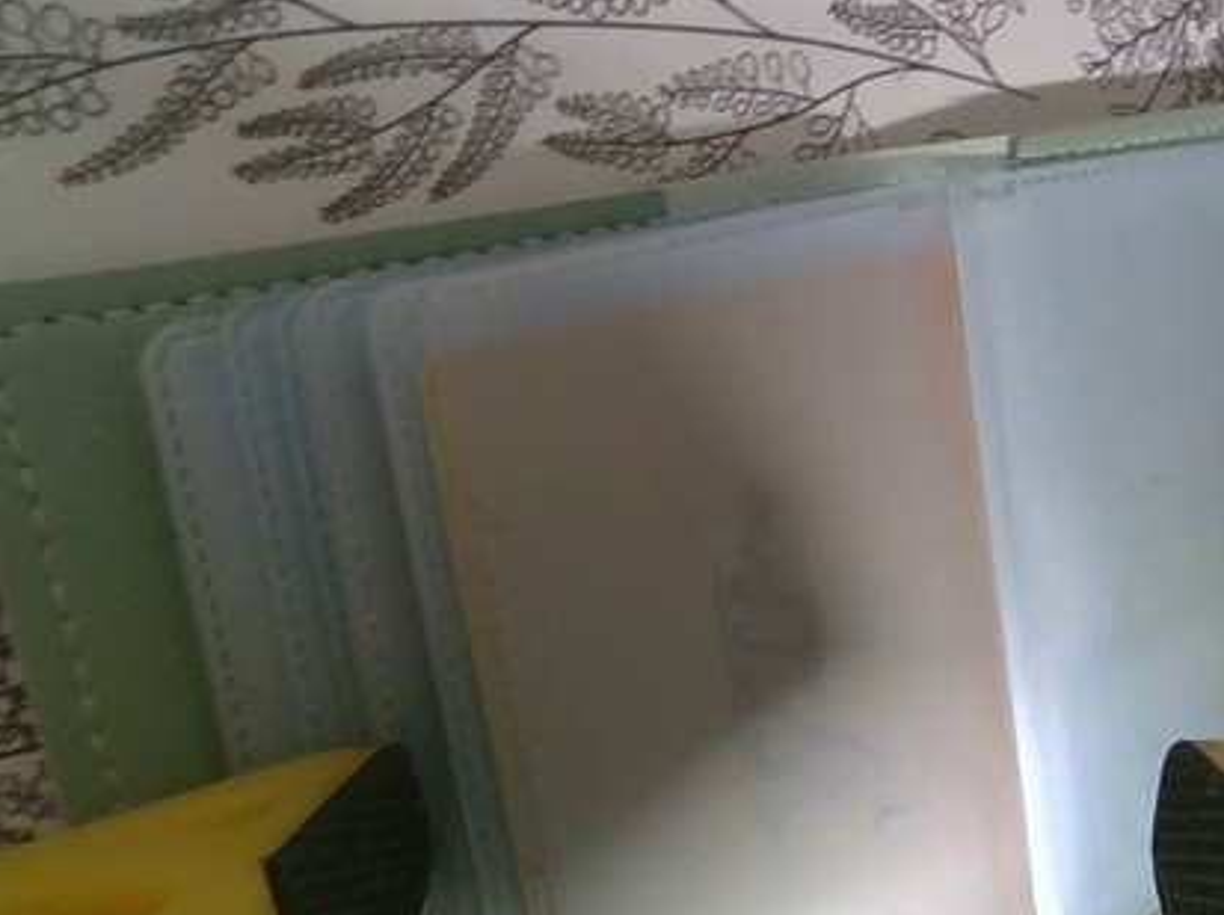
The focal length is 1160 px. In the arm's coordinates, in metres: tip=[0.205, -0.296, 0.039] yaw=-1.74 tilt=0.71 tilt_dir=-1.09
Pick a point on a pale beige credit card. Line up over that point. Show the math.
Pale beige credit card: pixel (730, 644)
Spot straight below the gripper: (706, 750)
Offset right in the picture ≈ 0.003 m
Offset up in the picture ≈ 0.010 m
Picture right, in the arm's axes = (cos(yaw), sin(yaw)) = (cos(-1.74), sin(-1.74)) = (-0.168, -0.986)
Picture up, in the arm's axes = (-sin(yaw), cos(yaw)) = (0.986, -0.168)
Move = offset right × picture right + offset up × picture up = 0.003 × (-0.168, -0.986) + 0.010 × (0.986, -0.168) = (0.009, -0.005) m
Target = tip + move = (0.205, -0.296) + (0.009, -0.005) = (0.214, -0.301) m
Length of the move = √(0.009² + (-0.005)²) = 0.010 m
Lined up already (within 0.02 m)? 0.010 < 0.02, so yes
